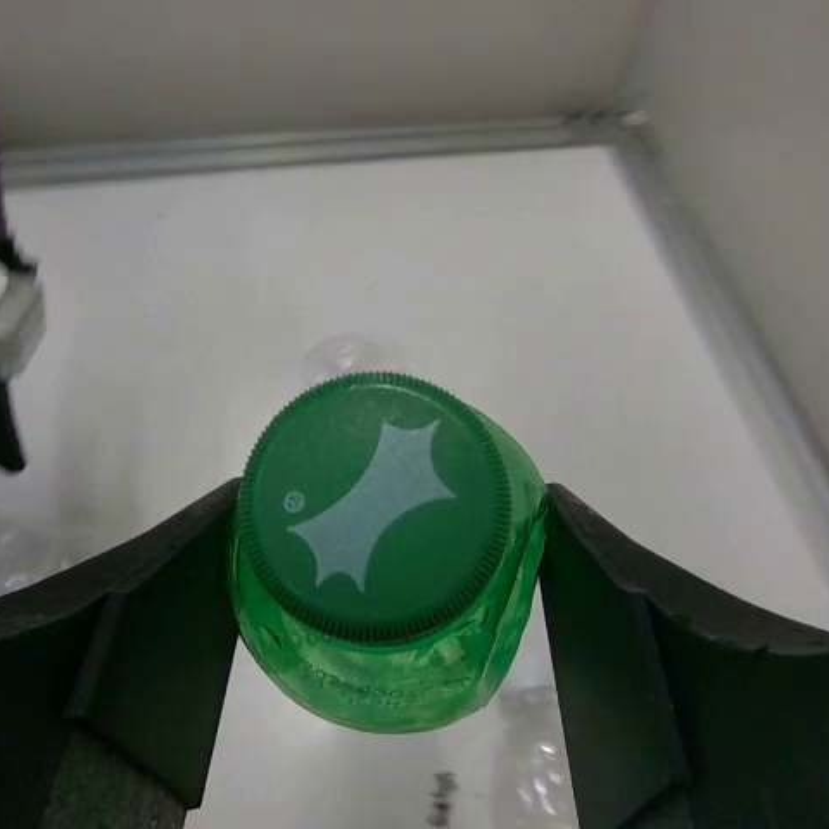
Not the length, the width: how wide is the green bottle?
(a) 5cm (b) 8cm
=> a
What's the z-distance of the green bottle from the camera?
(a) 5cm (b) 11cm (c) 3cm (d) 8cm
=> b
